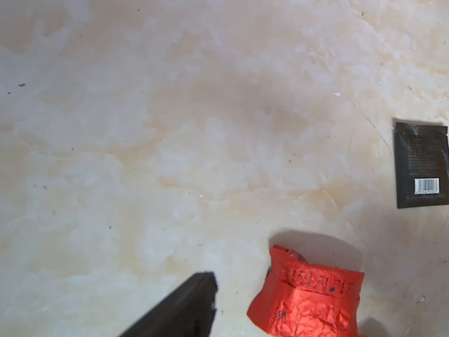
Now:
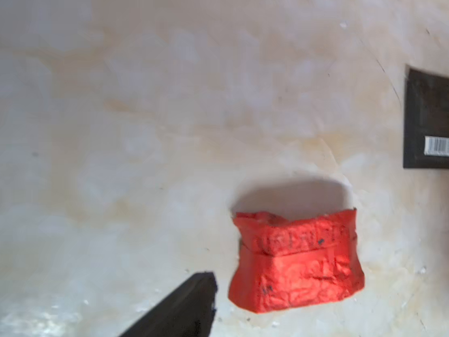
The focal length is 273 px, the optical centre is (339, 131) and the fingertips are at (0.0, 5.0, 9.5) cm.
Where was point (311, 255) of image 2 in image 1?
[322, 298]
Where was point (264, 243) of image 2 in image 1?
[290, 275]
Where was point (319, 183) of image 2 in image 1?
[326, 229]
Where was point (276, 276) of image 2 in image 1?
[292, 306]
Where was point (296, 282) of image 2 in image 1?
[305, 318]
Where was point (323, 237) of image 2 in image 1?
[335, 286]
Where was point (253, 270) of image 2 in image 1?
[275, 295]
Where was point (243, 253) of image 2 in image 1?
[269, 279]
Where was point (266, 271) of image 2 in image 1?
[285, 299]
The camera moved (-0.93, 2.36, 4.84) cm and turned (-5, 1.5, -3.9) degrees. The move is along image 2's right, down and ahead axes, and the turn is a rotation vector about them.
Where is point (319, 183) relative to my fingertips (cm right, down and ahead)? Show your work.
Same point in image 1: (326, 229)
Lens distortion: small, but non-square pixels can throw off triangulation
Depth: about 21.7 cm
Right of the camera: about -1.5 cm
Down from the camera: about 3.9 cm
Offset = (right, down, depth) - fingertips = (-1.5, 3.9, 21.7) - (0.0, 5.0, 9.5) = (-1.5, -1.1, 12.2) cm
Between the fingers? no
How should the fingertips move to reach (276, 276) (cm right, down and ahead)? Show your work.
Same point in image 1: (292, 306)
Lens distortion: small
Without the rotation = (292, 306) rotated by (5, -1.5, 3.9) degrees = (277, 271)
Parallax in y = 271 - 276 = -5 px, too small to triangulate
Depth: about 17.0 cm
Right of the camera: about -3.9 cm
Down from the camera: about 8.4 cm
Offset = (right, down, depth) - fingertips = (-3.9, 8.4, 17.0) - (0.0, 5.0, 9.5) = (-3.9, 3.4, 7.5) cm
Between the fingers? no
